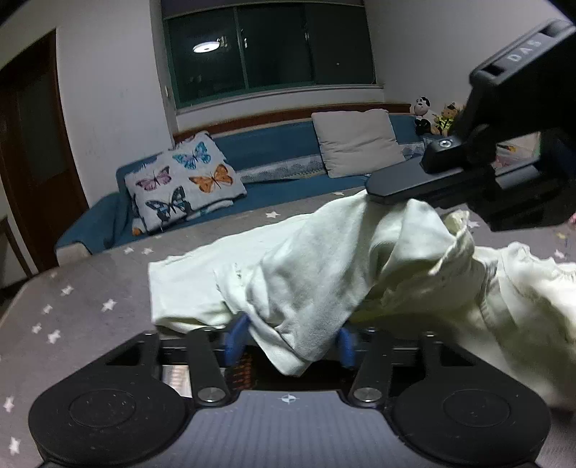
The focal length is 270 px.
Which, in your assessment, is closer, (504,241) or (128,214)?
(504,241)

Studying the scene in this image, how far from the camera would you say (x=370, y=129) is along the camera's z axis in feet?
5.41

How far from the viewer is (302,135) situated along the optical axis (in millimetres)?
1687

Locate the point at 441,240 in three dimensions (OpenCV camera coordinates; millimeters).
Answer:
(71, -6, 112)

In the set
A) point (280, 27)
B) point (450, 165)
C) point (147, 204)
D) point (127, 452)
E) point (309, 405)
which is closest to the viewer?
point (127, 452)

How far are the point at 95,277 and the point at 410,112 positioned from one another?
102.56 inches

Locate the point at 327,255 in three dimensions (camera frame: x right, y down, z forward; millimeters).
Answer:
(18, 1, 133)

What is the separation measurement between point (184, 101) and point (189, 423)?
8.709 feet

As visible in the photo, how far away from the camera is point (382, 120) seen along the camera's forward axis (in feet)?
5.46

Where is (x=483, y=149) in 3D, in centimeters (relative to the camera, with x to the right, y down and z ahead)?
(9.1, -4.9, 9.5)

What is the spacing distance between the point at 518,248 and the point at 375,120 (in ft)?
5.70

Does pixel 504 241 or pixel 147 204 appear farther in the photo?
pixel 147 204

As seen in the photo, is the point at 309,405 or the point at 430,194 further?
the point at 430,194

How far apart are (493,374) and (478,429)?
0.03 meters

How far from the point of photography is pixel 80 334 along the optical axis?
0.786 ft

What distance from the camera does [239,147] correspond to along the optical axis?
162.0 cm

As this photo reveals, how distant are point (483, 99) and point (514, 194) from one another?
0.08 metres

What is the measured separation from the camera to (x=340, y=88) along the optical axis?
2.23m

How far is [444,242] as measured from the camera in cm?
11.2

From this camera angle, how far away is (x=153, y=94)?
1.42m

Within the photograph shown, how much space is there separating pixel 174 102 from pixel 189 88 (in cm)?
22.0

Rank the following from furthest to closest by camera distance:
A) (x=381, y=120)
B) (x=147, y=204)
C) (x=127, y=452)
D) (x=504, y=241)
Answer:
(x=381, y=120) → (x=147, y=204) → (x=504, y=241) → (x=127, y=452)

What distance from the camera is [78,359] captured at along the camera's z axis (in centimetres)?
20.6
